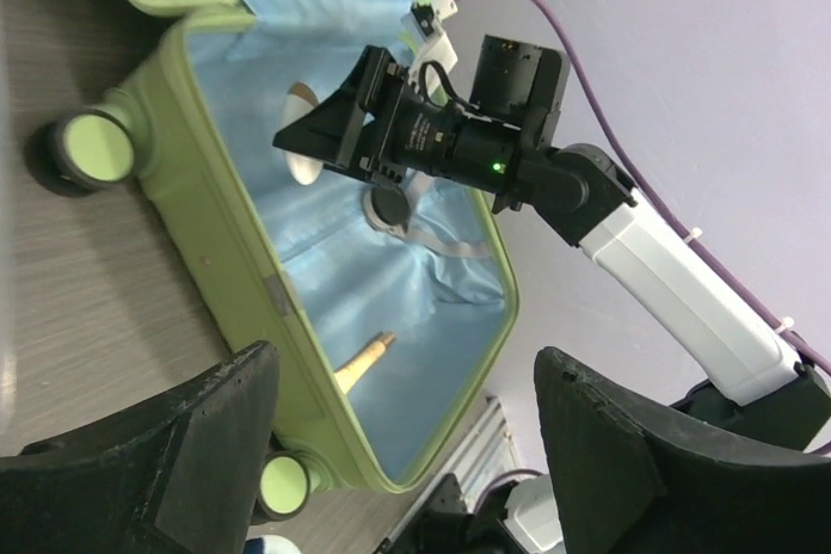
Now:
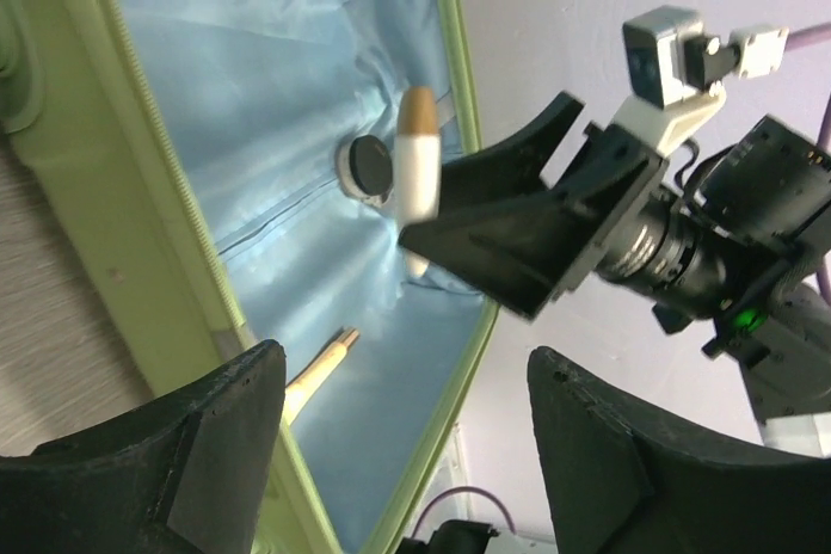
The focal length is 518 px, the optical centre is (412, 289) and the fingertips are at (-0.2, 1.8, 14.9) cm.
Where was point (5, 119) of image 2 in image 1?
[139, 172]
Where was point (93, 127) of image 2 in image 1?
[188, 161]
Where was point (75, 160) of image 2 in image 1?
[178, 185]
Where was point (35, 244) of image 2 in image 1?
[155, 252]
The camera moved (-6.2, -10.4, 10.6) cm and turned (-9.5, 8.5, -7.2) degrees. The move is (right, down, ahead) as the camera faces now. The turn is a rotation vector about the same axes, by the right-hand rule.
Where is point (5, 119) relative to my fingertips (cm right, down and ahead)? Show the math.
Same point in image 1: (139, 172)
Lens distortion: small
With the camera's turn undone = (139, 172) rotated by (9.5, -8.5, 7.2) degrees = (36, 15)
Shift in y = 15 - 119 = -104 px
Pixels from centre = 15 - 289 = -274 px
Depth = (focal length * move down - pixels from centre * move ahead) / shift = (518 * (-10.4) - (-274) * 10.6) / (-104) = (-5387.2 - (-2904.4)) / (-104) = -2482.8 / (-104) = 23.9 cm
Right of the camera ≈ -19.1 cm
Down from the camera ≈ -8.0 cm
From the fingertips = (right, down, depth) - fingertips = (-19.1, -8.0, 23.9) - (-0.2, 1.8, 14.9) = (-18.9, -9.8, 9.0) cm
Between the fingers? no
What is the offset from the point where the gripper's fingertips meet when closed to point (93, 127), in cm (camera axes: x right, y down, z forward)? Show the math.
Same point in image 1: (188, 161)
Lens distortion: small
With the camera's turn undone = (188, 161) rotated by (9.5, -8.5, 7.2) degrees = (98, 13)
Shift in y = 13 - 127 = -114 px
Pixels from centre = 13 - 289 = -276 px
Depth = (focal length * move down - pixels from centre * move ahead) / shift = (518 * (-10.4) - (-276) * 10.6) / (-114) = (-5387.2 - (-2925.6)) / (-114) = -2461.6 / (-114) = 21.6 cm
Right of the camera ≈ -13.5 cm
Down from the camera ≈ -6.9 cm
From the fingertips = (right, down, depth) - fingertips = (-13.5, -6.9, 21.6) - (-0.2, 1.8, 14.9) = (-13.3, -8.7, 6.7) cm
Between the fingers? no
